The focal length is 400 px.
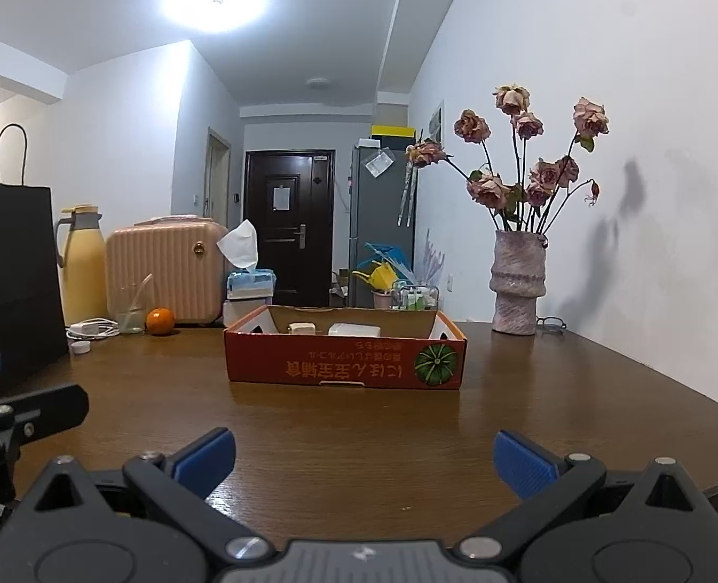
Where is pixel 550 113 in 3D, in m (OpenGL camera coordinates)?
(0.578, 0.566, -1.034)

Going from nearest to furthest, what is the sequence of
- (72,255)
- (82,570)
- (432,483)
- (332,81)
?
(82,570) < (432,483) < (72,255) < (332,81)

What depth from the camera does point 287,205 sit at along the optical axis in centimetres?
498.8

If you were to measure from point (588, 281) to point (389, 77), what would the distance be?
3.292 meters

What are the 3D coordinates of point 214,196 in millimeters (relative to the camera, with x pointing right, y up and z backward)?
(-1615, 1102, -4183)

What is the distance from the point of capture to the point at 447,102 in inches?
90.05

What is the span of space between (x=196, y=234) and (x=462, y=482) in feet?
2.418

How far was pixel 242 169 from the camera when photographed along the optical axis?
4844mm

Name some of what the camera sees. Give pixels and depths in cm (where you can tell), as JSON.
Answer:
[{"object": "yellow flask", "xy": [82, 268], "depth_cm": 79.9}, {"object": "pink case", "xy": [167, 268], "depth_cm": 81.3}, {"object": "small cream block", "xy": [302, 328]}, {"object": "brown table", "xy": [365, 428], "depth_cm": 39.7}, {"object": "white flat box", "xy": [354, 329]}, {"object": "glass", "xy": [130, 308]}]

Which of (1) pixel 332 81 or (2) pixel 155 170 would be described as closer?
(2) pixel 155 170

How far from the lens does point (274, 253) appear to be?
5.027 metres

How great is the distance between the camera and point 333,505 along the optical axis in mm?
265

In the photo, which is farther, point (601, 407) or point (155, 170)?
point (155, 170)

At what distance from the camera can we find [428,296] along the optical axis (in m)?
2.329

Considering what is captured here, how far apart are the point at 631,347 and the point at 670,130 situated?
0.458 meters

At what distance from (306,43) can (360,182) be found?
4.574ft

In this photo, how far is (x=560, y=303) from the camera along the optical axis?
3.308 ft

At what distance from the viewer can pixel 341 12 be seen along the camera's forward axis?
2.464m
